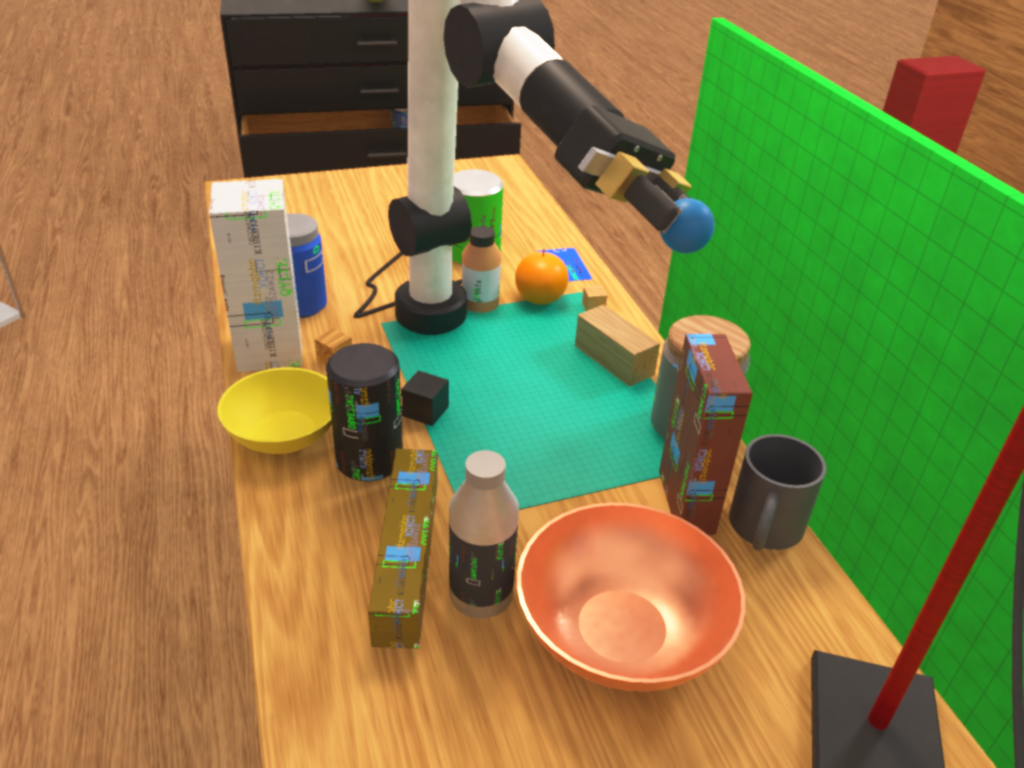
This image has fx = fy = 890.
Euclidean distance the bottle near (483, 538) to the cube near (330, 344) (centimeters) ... 39
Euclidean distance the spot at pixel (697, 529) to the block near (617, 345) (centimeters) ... 29
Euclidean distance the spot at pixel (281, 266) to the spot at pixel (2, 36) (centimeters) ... 397
